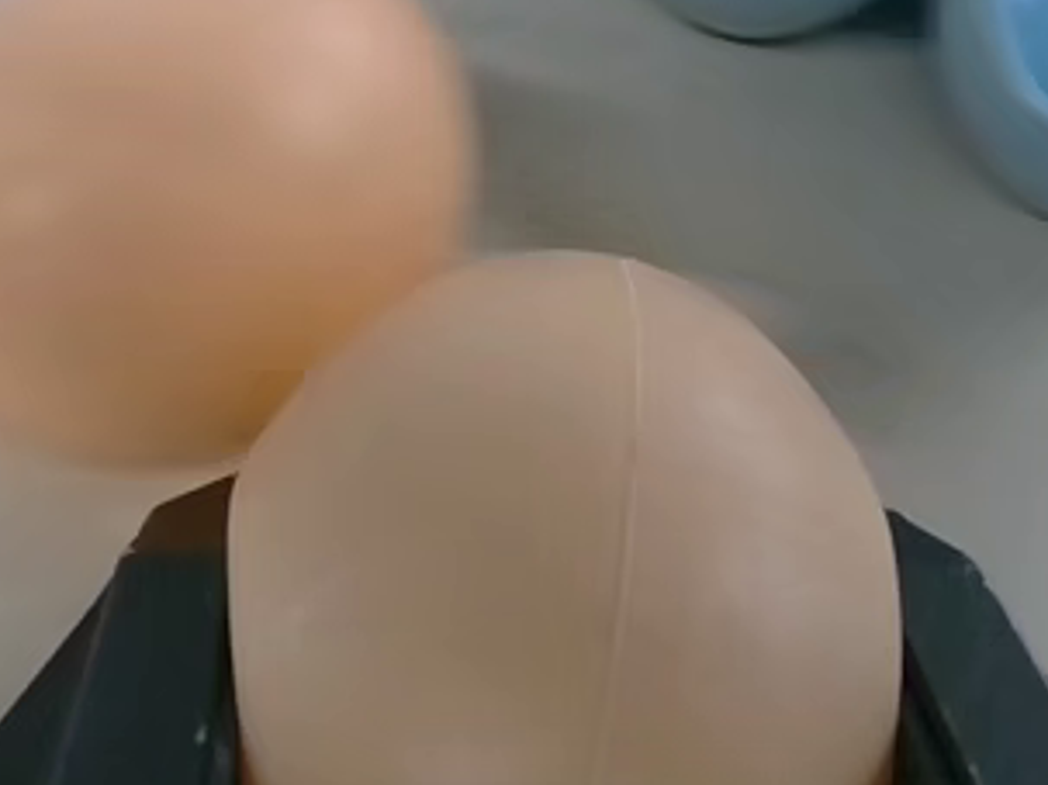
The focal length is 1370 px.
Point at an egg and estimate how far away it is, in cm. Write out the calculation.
Position in the image: (565, 589)
Endpoints: (239, 702), (902, 667)
Span in pixels = √((902 - 239)² + (702 - 667)²) = 664 px
True span ≈ 3.4 cm
Distance = focal length × true span / span in pixels = 1370 × 3.4 / 664 = 7.0 cm
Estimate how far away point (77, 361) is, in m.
0.085
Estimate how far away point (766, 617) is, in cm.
6.6
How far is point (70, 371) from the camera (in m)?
0.085
